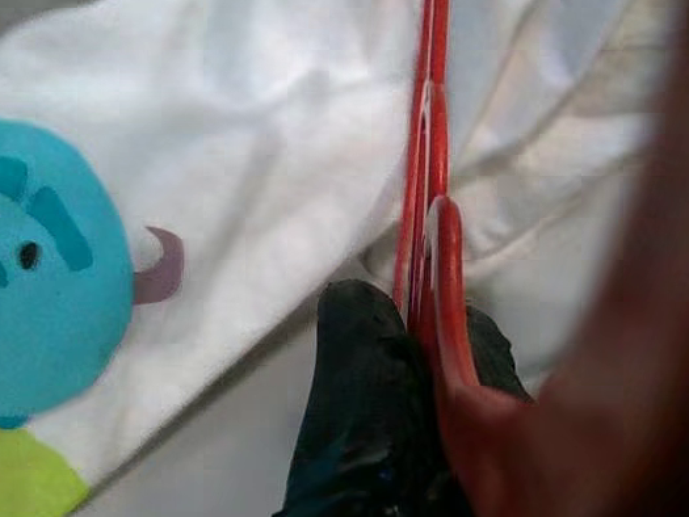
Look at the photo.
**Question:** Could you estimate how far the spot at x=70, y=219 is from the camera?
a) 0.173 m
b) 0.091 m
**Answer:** a

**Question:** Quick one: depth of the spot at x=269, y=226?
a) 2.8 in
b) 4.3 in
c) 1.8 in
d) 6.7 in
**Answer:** d

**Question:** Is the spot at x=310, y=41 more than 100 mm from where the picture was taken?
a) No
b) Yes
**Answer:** b

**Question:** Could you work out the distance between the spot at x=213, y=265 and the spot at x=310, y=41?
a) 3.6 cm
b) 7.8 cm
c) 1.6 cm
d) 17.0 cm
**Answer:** b

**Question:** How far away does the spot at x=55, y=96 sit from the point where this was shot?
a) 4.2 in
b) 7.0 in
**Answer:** b

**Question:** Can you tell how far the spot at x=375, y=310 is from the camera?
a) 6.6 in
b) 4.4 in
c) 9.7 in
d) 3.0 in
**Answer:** d

